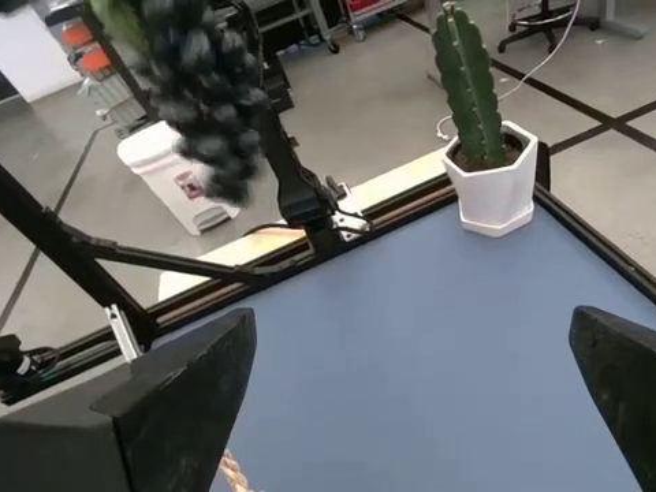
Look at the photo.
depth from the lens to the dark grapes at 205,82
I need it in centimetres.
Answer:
27.8 centimetres
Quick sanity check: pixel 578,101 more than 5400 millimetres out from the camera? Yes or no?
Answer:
no
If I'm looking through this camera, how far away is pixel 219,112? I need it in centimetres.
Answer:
29.3 centimetres
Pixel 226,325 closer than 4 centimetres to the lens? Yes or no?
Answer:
no
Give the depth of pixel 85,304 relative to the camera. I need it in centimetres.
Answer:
254.7 centimetres
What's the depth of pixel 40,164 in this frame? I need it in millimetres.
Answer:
4556 millimetres
